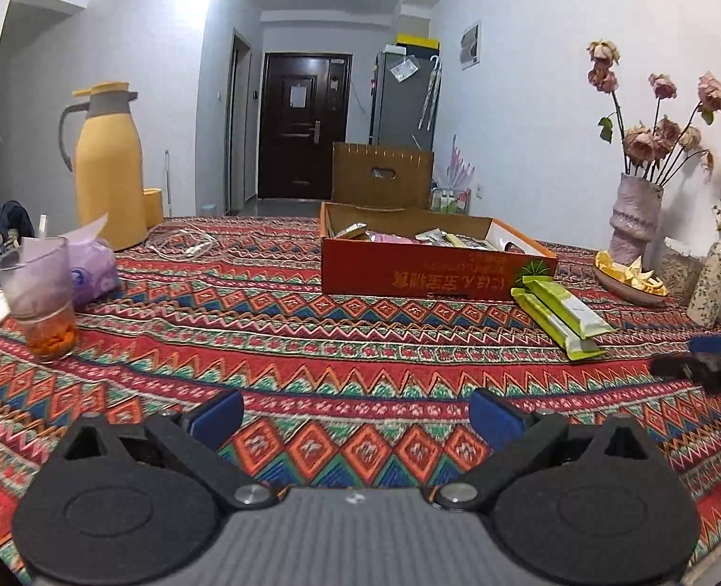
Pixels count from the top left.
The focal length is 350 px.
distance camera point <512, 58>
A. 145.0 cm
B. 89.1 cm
A.
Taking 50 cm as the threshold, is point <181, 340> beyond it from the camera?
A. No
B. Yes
A.
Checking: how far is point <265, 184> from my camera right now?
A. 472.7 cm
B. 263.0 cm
A.
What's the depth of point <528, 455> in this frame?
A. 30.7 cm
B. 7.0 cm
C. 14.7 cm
B.
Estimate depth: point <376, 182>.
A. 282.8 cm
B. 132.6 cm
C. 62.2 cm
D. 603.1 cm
B.
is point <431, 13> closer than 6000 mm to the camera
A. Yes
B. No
A.
